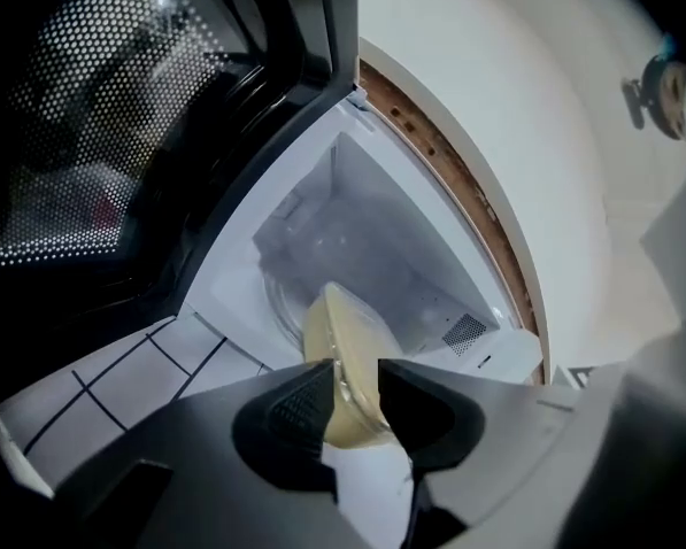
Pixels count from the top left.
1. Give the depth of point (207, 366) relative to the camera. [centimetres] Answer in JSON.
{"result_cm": 12.6}
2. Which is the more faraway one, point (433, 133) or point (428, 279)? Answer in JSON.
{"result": "point (433, 133)"}
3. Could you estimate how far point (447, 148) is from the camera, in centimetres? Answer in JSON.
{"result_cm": 50.1}
